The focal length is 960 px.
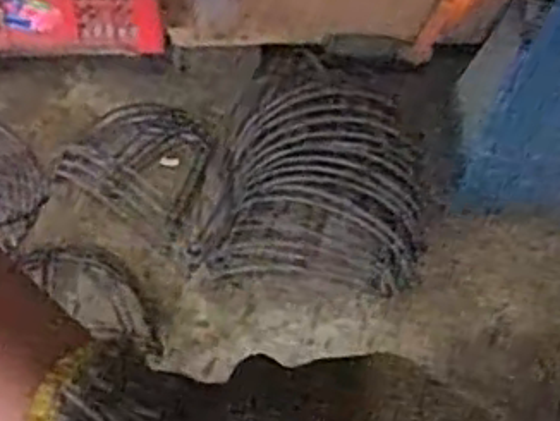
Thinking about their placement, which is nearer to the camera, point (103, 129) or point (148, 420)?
point (148, 420)

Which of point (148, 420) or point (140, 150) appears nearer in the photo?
point (148, 420)

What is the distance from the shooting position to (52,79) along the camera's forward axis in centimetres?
140.8

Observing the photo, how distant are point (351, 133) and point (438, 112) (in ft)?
0.38

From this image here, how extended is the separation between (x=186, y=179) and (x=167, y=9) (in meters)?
0.23

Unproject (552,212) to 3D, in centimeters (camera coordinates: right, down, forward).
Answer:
(37.0, 0.4, 134.3)

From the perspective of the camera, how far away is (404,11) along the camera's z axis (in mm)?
1272

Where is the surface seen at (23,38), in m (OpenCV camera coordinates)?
(-0.339, -0.225, 1.276)

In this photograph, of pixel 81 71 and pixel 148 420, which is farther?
pixel 81 71

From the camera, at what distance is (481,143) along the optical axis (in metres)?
1.23

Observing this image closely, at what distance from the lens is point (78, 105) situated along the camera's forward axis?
4.544ft

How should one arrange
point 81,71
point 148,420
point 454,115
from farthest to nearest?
1. point 81,71
2. point 454,115
3. point 148,420

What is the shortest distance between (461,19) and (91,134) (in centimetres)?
51.2

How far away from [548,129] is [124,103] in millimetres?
575

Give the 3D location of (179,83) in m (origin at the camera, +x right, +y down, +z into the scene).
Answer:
(-0.146, -0.183, 1.411)

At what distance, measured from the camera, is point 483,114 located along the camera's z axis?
122.7 cm

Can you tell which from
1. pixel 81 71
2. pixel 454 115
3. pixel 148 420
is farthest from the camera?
pixel 81 71

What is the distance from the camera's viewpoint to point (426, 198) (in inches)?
48.71

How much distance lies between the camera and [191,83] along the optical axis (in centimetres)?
140.8

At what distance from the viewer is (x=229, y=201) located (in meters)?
1.30

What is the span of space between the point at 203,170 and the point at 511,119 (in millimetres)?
407

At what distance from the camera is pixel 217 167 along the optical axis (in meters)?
1.33

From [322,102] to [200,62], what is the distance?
207mm
